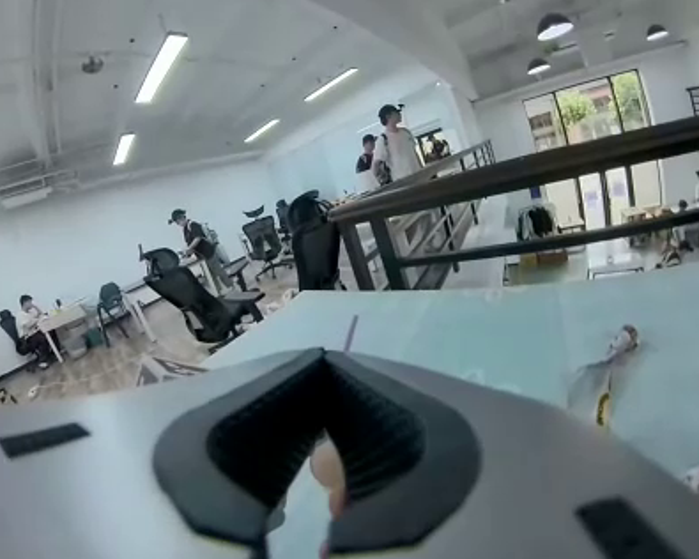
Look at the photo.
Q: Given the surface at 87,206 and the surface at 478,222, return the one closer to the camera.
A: the surface at 478,222
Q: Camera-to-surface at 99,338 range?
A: 12.9 ft
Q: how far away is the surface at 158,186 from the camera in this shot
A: 16.2 ft
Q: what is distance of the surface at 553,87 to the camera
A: 14.1 ft
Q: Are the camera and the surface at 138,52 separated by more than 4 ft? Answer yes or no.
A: yes
